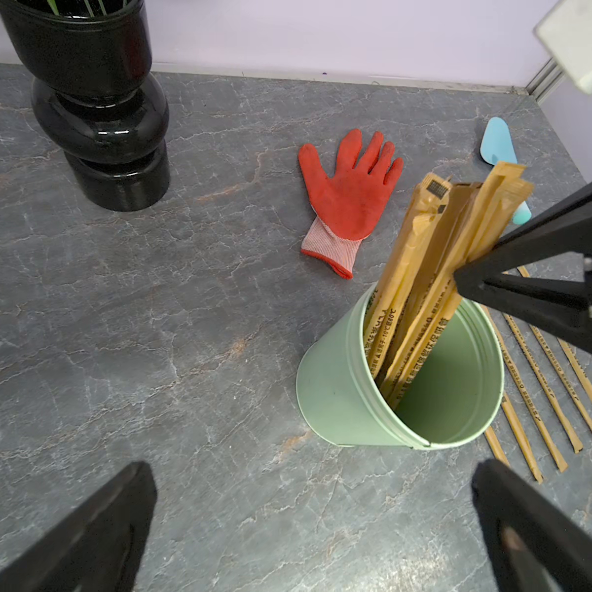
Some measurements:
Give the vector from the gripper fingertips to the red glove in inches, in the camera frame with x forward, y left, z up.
[13.2, -2.0, 6.6]
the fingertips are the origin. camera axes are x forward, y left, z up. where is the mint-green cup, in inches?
[4.9, -0.9, -0.4]
